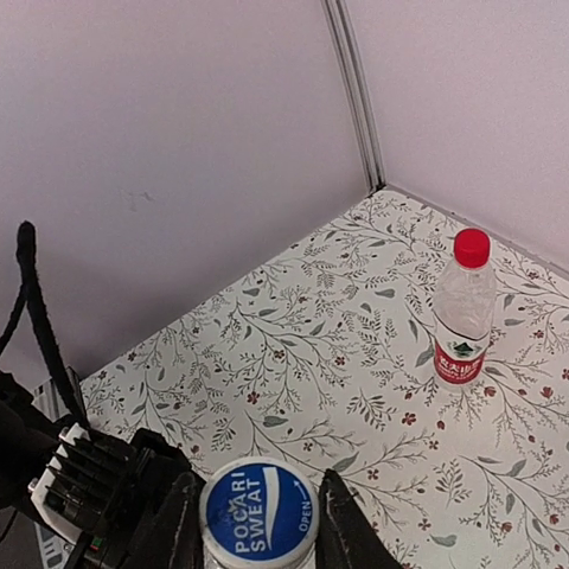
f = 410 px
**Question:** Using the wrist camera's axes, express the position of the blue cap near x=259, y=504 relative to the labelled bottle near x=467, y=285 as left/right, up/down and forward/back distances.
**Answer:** Left by 0.184 metres, down by 0.046 metres, back by 0.239 metres.

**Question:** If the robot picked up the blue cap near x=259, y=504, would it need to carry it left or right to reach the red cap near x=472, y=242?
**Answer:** Right.

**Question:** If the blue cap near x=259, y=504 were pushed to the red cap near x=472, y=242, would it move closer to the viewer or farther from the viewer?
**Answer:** Farther.

